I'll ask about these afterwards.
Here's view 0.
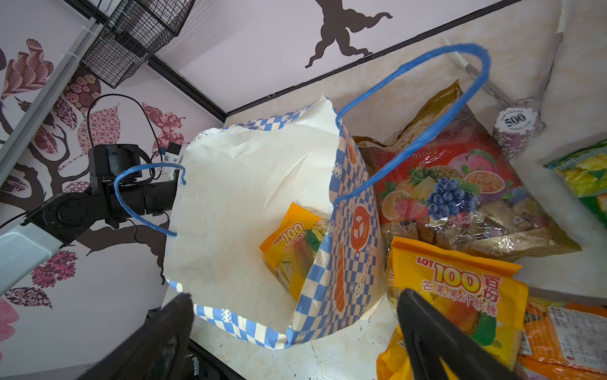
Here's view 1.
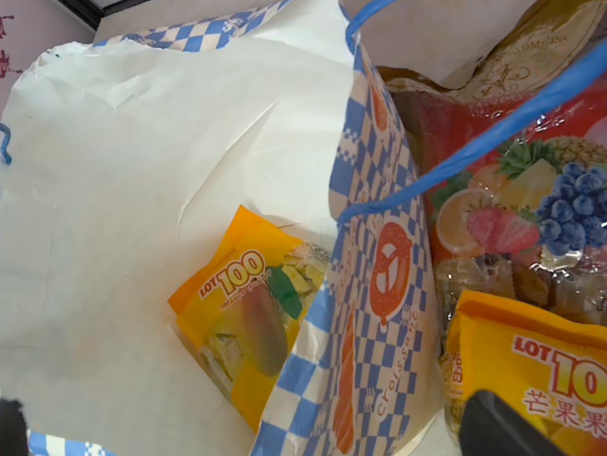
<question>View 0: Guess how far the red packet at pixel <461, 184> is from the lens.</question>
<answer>11.2 inches from the camera.</answer>
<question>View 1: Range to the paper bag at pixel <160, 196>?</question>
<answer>The depth is 16.7 inches.</answer>
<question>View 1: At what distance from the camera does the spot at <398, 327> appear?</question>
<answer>Depth: 11.3 inches.</answer>
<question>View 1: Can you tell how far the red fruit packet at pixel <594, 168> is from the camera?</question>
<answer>12.1 inches from the camera.</answer>
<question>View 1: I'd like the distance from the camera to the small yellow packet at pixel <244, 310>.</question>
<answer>Roughly 16.0 inches.</answer>
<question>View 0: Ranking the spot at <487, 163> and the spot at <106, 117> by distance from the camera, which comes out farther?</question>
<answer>That's the spot at <106, 117>.</answer>
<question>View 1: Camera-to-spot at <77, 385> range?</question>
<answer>The camera is 12.2 inches from the spot at <77, 385>.</answer>
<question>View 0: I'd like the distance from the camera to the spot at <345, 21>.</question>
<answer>Its depth is about 20.9 inches.</answer>
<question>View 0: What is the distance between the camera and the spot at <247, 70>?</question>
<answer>Looks like 28.4 inches.</answer>
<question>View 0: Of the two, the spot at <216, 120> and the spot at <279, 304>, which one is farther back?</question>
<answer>The spot at <216, 120> is more distant.</answer>
